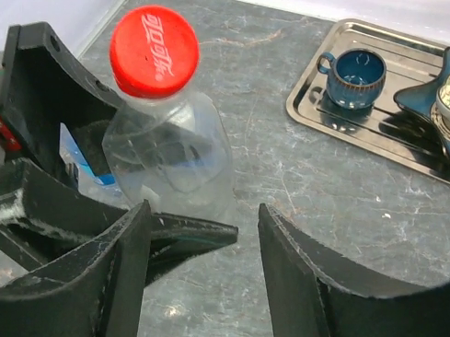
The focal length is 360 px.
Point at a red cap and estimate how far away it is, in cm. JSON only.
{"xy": [153, 47], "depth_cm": 11.6}
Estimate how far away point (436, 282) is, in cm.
44.0
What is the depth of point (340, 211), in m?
0.50
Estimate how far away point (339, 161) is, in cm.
53.5
